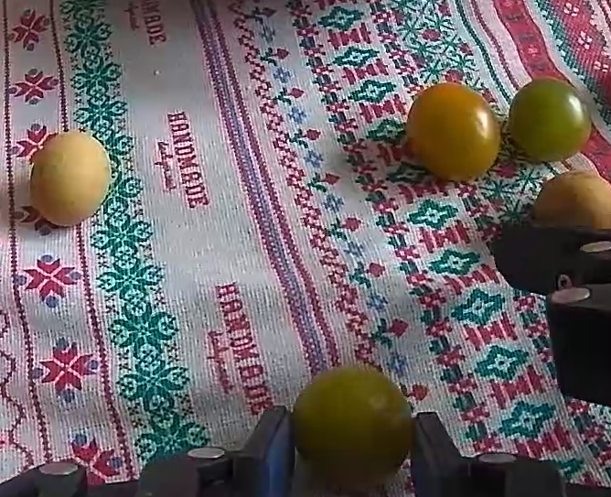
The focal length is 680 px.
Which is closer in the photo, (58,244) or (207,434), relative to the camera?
(207,434)

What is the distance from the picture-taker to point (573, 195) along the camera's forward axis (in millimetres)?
187

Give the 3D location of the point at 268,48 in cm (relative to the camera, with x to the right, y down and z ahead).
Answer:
(-1.4, -7.2, 23.9)

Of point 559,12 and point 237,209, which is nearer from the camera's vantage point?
point 237,209

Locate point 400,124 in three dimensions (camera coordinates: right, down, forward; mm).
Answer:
(32, -42, 226)

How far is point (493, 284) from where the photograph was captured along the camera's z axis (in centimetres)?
19.2

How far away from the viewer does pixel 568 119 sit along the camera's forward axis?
0.676 ft

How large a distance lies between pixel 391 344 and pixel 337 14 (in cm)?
12.9

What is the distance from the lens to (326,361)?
18.0 cm

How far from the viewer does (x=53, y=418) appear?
0.17 m

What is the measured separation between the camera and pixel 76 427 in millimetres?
171

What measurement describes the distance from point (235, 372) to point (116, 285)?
0.145 ft

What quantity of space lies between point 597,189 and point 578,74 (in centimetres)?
7.6

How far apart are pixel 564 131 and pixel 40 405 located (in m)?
0.18

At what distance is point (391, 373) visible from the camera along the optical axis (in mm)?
180

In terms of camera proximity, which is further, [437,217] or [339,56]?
[339,56]

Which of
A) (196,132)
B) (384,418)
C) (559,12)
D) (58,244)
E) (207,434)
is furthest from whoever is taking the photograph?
(559,12)

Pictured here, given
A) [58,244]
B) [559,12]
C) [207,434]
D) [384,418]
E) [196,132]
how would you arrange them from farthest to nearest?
[559,12] → [196,132] → [58,244] → [207,434] → [384,418]

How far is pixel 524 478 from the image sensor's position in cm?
9.4

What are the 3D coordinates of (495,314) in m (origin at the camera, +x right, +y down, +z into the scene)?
(0.054, 0.019, 0.190)

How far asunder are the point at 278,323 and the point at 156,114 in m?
0.09

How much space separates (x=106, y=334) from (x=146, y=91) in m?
0.09

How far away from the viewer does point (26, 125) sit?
8.76 inches
